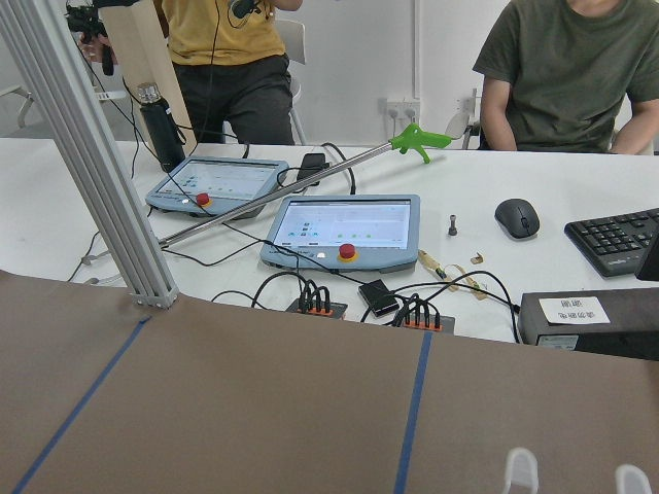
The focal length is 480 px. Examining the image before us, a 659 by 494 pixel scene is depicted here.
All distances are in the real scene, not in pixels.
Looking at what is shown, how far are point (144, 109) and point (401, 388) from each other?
3.176 ft

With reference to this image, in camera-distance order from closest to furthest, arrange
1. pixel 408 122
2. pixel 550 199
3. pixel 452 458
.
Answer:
1. pixel 452 458
2. pixel 550 199
3. pixel 408 122

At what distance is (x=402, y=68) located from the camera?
7.575ft

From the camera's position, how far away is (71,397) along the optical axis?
0.597m

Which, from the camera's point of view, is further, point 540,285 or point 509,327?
point 540,285

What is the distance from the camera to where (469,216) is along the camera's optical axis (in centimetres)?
96.7

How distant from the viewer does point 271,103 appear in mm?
1504

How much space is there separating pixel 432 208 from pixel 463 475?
0.622 m

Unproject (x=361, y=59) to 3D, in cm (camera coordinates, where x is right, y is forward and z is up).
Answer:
(15.2, 232.9, 91.2)

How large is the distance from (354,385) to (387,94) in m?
2.081

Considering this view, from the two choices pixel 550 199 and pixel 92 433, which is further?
pixel 550 199

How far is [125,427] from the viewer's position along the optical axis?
1.821 feet

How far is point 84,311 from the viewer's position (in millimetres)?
721

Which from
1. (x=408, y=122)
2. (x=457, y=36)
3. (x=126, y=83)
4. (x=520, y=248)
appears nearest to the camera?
(x=520, y=248)

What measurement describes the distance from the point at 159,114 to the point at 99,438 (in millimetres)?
853

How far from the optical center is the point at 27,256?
1.039m

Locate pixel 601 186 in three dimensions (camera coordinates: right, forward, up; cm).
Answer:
(56.6, 99.3, 12.3)

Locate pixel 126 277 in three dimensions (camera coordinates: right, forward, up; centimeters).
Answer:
(-29.2, 67.9, -4.6)

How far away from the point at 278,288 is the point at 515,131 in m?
0.972

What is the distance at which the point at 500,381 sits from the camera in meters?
0.546

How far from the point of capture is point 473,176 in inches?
42.62

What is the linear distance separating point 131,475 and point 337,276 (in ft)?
1.517

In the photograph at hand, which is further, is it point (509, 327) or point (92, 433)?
point (509, 327)
